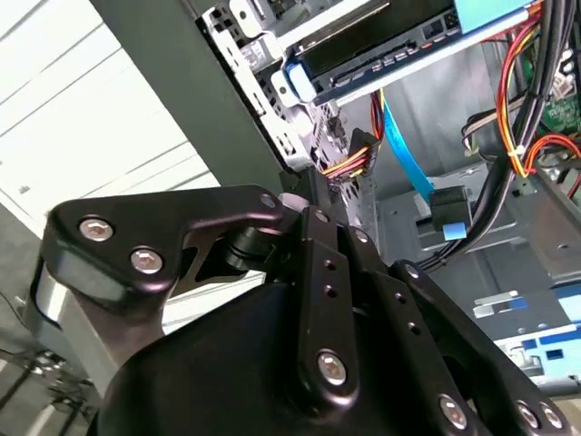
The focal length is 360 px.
(1) Estimate the camera's range to pixel 317,305. I need it in meters.
Solution: 0.076 m.
(2) distance from camera to the disk near 381,46, in meters?
Solution: 0.157 m.
(3) Can you see whether pixel 182,57 or the red-orange-yellow power plug near 349,163 is farther from the camera?
Solution: The red-orange-yellow power plug near 349,163.
(4) Depth to pixel 335,65, please. I need it in meters.
Solution: 0.165 m.
(5) Which of these is closer to the viewer: pixel 359,246 or pixel 274,26?
Solution: Pixel 359,246.
(6) Depth comparison between pixel 536,391 and pixel 513,329: which is farther?
Solution: Pixel 513,329.
